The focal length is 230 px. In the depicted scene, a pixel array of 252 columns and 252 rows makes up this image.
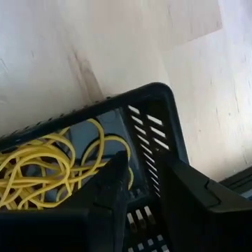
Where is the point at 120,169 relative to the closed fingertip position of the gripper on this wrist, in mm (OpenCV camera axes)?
(-12, -2, -24)

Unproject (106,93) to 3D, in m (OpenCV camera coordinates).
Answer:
(-0.012, -0.021, 0.145)

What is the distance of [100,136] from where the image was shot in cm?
14.5

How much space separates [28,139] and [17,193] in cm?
6.6

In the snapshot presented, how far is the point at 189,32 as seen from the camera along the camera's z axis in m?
0.144

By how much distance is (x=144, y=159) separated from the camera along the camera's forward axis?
152mm

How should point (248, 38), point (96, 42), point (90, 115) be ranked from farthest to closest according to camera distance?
point (248, 38)
point (96, 42)
point (90, 115)

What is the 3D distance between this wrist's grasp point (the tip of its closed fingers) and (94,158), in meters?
0.054

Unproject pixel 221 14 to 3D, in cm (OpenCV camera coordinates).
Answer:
(6.2, -7.2, 14.6)

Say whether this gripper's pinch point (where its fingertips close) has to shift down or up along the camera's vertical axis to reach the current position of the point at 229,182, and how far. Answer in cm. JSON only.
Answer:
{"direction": "down", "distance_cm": 2.9}

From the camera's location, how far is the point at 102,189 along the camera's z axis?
0.069 metres

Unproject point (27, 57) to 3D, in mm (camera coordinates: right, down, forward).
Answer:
(-55, -38, 127)

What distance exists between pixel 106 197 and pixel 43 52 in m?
0.097

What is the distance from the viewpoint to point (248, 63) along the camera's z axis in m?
0.163

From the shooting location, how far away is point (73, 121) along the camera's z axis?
0.296ft

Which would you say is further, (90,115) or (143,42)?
(143,42)

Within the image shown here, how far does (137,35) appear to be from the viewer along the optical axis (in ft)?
0.450

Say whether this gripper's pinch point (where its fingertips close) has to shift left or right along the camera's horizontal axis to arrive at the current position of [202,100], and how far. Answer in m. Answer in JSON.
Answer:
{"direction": "right", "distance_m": 0.045}

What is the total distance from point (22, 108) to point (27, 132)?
0.177ft

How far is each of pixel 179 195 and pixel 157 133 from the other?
43mm

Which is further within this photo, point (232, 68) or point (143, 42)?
point (232, 68)

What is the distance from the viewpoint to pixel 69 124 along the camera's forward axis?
0.297 feet

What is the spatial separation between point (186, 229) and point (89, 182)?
35 millimetres

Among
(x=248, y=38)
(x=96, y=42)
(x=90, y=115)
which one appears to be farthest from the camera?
(x=248, y=38)

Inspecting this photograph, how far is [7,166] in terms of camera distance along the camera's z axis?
0.134m

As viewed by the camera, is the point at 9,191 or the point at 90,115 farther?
the point at 9,191
